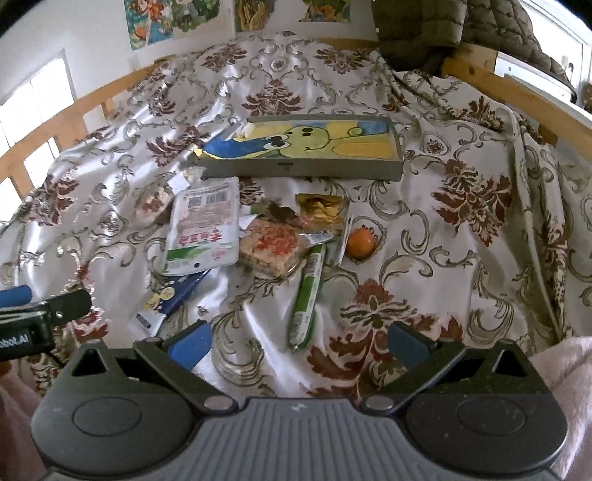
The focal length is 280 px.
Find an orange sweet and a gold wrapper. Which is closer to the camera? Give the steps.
Orange sweet: at (360, 242), depth ≈ 30.7 cm
Gold wrapper: at (319, 205), depth ≈ 38.8 cm
Depths: 30.7 < 38.8
Answer: orange sweet
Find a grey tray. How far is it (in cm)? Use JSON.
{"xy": [303, 171], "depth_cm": 42.4}
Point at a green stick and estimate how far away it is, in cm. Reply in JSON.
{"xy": [306, 296], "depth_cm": 27.8}
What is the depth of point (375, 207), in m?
0.390
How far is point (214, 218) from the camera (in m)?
0.338
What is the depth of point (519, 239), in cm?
30.3
